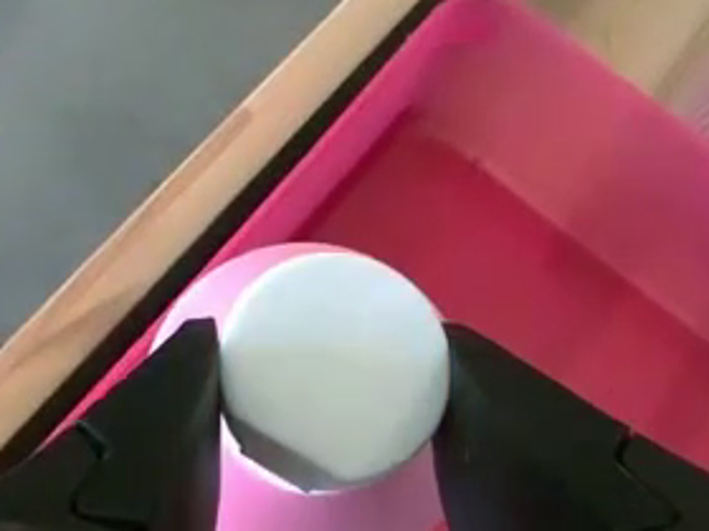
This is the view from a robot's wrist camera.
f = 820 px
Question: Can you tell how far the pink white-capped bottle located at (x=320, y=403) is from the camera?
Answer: 0.090 meters

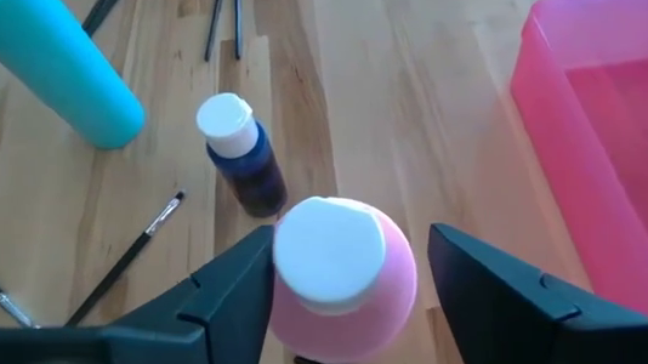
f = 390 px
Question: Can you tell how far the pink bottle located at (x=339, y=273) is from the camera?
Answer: 0.090 meters

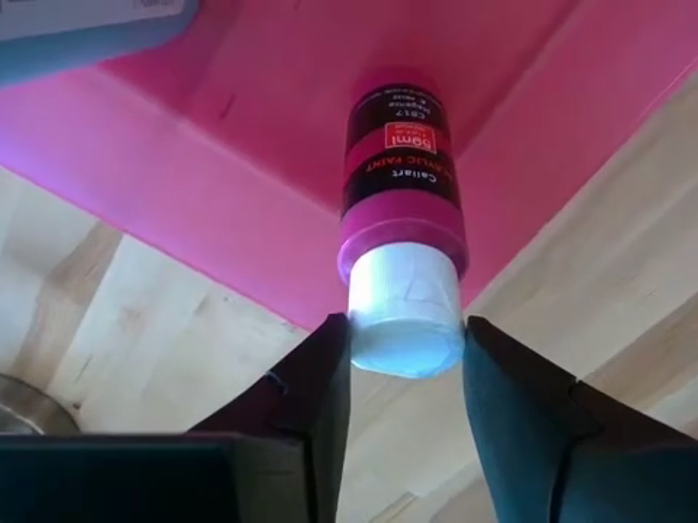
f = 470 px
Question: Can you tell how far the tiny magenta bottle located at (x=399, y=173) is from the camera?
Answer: 0.118 meters

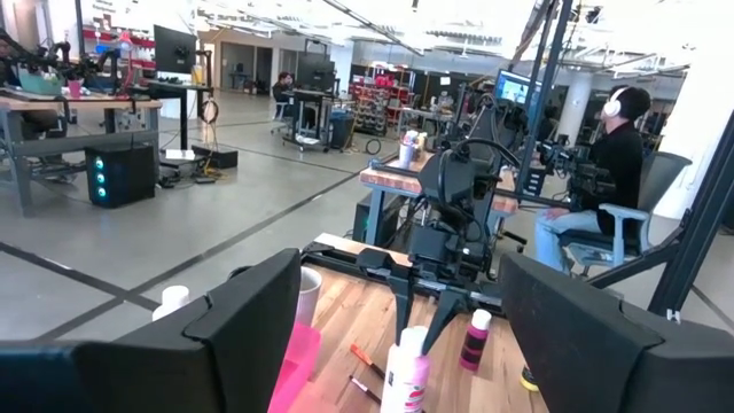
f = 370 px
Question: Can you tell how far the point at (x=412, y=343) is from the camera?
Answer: 0.425 meters

